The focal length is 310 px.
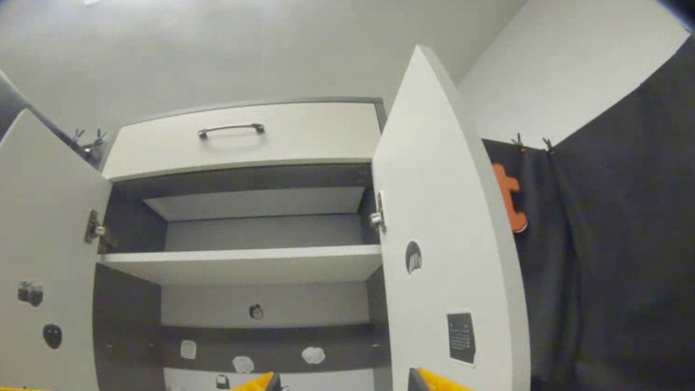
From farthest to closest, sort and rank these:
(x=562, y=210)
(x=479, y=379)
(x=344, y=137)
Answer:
(x=562, y=210) > (x=344, y=137) > (x=479, y=379)

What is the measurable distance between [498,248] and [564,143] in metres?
1.16

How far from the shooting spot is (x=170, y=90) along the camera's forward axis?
1.41 m

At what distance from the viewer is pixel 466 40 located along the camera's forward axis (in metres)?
1.46

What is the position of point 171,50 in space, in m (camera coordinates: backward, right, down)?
(-1.163, -0.854, -0.888)

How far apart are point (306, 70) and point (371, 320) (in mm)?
1489

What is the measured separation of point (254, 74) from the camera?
1.48 m

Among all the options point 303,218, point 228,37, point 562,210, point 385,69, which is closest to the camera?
point 303,218

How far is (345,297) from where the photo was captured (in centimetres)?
60.9

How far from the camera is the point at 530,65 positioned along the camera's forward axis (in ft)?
4.04

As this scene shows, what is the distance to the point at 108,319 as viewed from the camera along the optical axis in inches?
12.10

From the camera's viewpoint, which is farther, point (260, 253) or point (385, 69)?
point (385, 69)

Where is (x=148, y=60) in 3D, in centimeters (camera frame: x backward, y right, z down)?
(-115.9, -99.1, -86.7)

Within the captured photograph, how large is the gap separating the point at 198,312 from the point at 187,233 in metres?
0.20

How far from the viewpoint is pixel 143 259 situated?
0.34 meters

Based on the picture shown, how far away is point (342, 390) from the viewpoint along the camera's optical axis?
1.665ft

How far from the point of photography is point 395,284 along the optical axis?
336 mm

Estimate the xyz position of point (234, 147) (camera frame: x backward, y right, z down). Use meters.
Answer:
(-0.443, -0.174, -0.090)

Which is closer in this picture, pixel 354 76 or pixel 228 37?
pixel 228 37

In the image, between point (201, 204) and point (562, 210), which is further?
point (562, 210)

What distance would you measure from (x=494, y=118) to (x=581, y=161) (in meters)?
0.69

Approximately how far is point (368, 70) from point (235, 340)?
163.0 centimetres

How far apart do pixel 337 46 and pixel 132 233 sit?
1.42m
